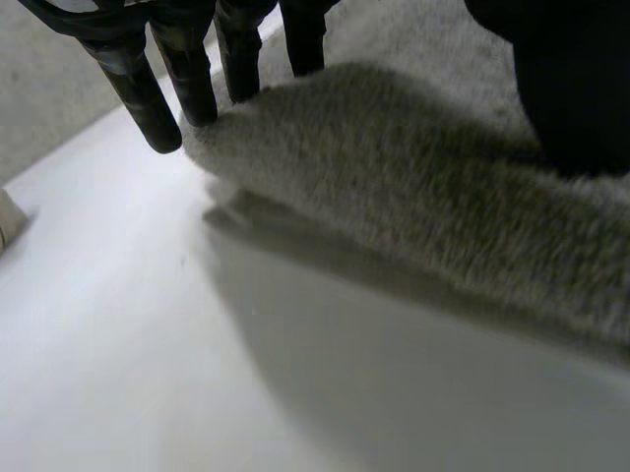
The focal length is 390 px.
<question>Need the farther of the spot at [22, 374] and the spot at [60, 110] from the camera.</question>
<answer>spot at [60, 110]</answer>
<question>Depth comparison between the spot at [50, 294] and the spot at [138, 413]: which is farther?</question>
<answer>spot at [50, 294]</answer>
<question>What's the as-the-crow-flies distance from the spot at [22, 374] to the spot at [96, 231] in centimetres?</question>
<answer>10.6</answer>
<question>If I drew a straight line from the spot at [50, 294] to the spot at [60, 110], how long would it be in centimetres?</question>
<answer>45.7</answer>
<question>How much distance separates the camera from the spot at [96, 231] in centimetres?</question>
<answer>26.4</answer>
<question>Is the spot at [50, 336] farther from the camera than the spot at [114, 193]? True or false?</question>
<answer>false</answer>
